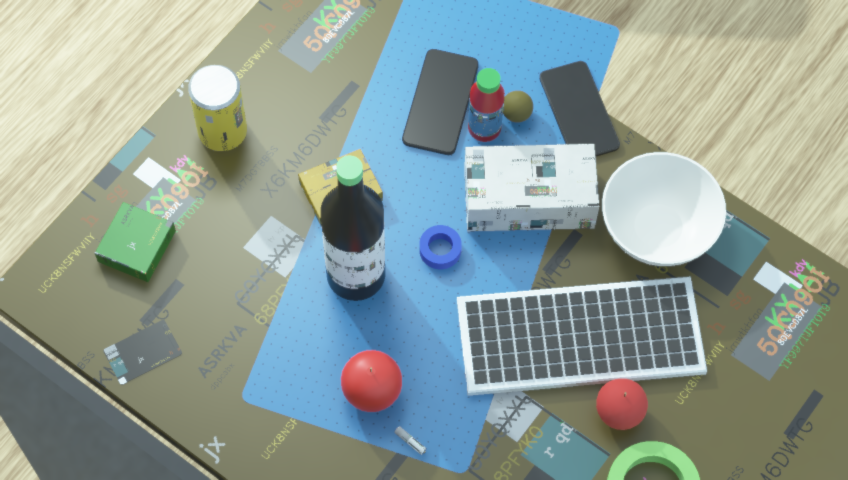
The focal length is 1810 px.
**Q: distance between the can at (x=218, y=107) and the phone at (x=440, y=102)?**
~0.31 meters

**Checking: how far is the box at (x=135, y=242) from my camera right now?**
2.31 meters, roughly.

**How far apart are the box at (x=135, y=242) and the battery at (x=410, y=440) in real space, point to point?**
Close to 0.44 meters.

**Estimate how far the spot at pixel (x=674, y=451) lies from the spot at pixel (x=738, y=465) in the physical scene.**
About 0.09 meters, straight-line.

